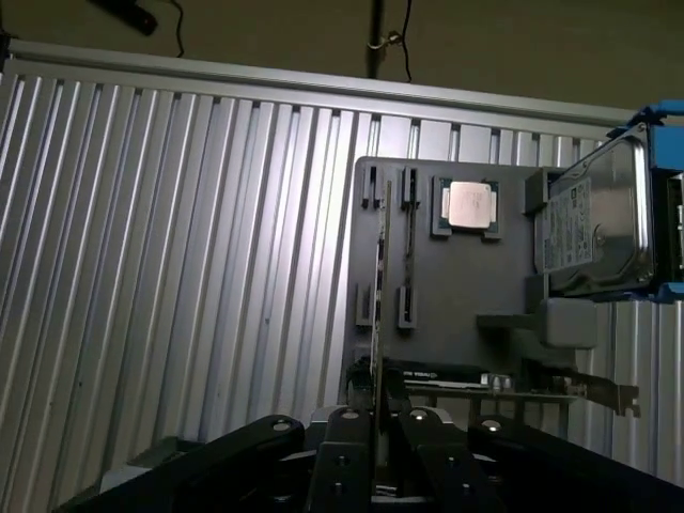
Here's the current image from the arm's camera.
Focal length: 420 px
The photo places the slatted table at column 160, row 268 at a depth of 15.4 in.
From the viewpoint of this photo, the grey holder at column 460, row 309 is 14.7 in away.
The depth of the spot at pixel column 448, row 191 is 14.9 in.
